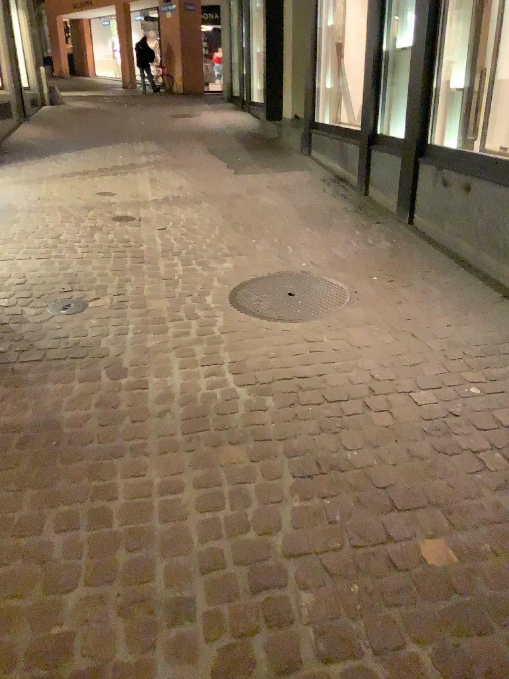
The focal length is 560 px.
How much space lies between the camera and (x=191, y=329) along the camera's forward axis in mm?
2914

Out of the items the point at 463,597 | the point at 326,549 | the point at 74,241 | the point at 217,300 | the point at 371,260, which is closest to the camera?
the point at 463,597

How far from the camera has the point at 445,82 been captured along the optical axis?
400 cm

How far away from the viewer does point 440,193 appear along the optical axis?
13.0 ft

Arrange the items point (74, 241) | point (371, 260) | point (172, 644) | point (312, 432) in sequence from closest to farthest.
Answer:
point (172, 644)
point (312, 432)
point (371, 260)
point (74, 241)

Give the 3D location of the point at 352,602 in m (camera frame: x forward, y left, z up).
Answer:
(1.46, -0.26, -0.70)

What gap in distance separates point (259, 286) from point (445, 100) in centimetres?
205

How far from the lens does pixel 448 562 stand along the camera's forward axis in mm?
1556

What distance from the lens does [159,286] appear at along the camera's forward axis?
3.42 metres

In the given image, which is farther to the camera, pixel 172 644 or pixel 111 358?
pixel 111 358

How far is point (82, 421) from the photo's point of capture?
2.19 metres

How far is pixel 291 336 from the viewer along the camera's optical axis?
110 inches

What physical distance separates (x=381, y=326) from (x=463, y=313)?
0.49 m

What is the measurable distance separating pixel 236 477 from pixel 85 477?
51 cm

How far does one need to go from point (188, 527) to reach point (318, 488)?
44 cm

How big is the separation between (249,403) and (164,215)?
287cm

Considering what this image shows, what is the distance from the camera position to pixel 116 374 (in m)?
2.51

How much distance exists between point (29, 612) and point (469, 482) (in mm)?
1353

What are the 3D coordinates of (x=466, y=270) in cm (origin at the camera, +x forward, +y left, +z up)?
(354, -134, 39)

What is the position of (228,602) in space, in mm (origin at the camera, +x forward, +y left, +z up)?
(1479, 67, -709)

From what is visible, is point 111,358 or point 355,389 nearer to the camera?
point 355,389

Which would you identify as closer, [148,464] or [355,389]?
[148,464]

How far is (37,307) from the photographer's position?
312 centimetres
